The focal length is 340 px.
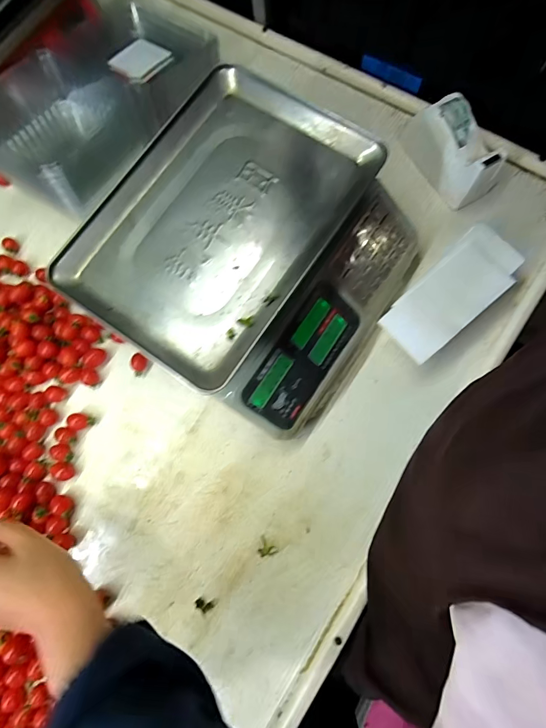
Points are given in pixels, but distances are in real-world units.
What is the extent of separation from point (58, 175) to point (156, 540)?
469mm

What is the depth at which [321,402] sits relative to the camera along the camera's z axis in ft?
1.455

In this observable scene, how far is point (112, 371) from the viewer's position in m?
0.483

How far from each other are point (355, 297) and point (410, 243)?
122 millimetres

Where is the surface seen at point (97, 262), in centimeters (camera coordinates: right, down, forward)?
(-19.5, -11.3, 38.2)

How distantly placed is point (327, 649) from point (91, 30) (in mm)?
957

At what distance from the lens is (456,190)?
1.618 ft

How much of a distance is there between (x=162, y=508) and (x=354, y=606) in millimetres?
264

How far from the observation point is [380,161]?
0.377 m

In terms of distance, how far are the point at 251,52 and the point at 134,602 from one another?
86.5 cm

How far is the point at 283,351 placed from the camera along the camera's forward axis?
40.0 cm

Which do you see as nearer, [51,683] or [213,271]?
[51,683]

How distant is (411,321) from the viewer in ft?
1.413

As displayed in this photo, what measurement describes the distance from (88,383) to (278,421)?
0.274m

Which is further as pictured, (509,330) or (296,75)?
(296,75)

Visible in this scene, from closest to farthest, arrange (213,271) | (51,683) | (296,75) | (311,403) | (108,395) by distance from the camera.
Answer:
(51,683), (213,271), (311,403), (108,395), (296,75)

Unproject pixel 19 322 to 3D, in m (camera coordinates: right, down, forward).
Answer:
(-0.340, -0.055, 0.461)

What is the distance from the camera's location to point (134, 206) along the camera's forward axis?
1.292 feet

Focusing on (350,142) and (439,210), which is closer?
(350,142)

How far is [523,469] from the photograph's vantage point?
0.198m

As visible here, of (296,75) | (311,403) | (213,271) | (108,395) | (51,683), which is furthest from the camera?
(296,75)

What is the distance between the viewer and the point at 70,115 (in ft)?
1.709

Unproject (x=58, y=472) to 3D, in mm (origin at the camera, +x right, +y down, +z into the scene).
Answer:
(-284, 143, 453)
